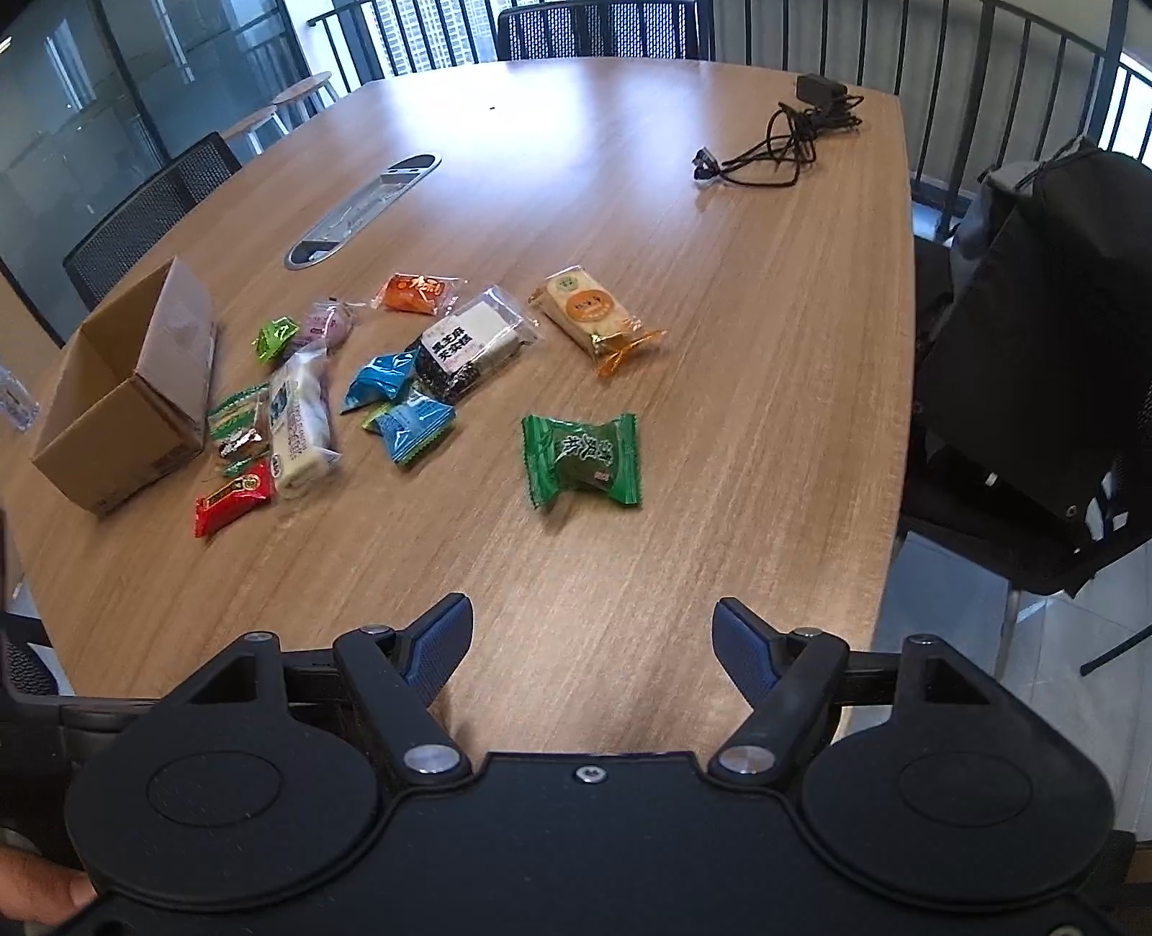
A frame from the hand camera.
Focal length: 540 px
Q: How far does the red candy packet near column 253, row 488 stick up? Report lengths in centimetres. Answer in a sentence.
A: Its top is 1.8 centimetres up.
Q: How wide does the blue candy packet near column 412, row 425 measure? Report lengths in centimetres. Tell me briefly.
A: Somewhere near 4.3 centimetres.
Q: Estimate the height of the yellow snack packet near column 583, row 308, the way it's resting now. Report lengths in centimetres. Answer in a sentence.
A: Its top is 2.4 centimetres up.
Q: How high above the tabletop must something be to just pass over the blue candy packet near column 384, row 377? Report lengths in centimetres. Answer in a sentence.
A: It reaches 2.4 centimetres.
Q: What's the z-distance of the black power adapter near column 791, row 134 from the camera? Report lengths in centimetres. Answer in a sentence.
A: It's about 50.7 centimetres away.
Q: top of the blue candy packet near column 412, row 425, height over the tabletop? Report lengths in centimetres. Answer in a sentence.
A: It reaches 2.5 centimetres.
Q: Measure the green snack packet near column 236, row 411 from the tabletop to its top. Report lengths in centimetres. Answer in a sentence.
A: It stands 2.2 centimetres high.
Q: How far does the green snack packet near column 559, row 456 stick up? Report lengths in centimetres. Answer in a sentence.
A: Its top is 3.5 centimetres up.
